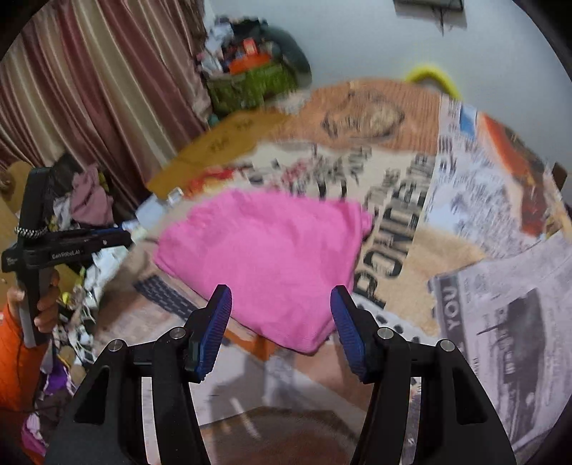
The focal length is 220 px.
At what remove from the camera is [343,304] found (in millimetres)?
95

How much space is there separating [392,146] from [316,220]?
27.5 cm

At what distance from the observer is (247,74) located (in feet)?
3.715

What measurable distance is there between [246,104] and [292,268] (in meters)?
1.456

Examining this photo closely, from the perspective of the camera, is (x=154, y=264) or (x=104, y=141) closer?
(x=154, y=264)

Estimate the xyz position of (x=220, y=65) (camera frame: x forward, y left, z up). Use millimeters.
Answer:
(1214, 411, 1253)

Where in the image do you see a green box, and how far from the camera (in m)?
(250,86), 1.192 m

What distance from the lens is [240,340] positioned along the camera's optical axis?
16.0cm

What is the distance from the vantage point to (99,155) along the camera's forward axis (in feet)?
3.543

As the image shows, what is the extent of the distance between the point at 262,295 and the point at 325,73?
1.576 meters

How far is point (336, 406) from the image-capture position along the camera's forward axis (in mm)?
111

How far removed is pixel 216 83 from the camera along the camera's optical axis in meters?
1.230

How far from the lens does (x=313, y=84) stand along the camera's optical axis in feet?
4.285

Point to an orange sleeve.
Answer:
[14,358]

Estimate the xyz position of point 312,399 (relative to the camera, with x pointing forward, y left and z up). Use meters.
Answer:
(0.117, -0.023, -0.106)

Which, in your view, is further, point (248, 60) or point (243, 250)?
point (248, 60)

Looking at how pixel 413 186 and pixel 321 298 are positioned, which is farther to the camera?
pixel 413 186

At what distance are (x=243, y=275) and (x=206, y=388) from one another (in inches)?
3.89

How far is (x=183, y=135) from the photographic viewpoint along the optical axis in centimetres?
143.7
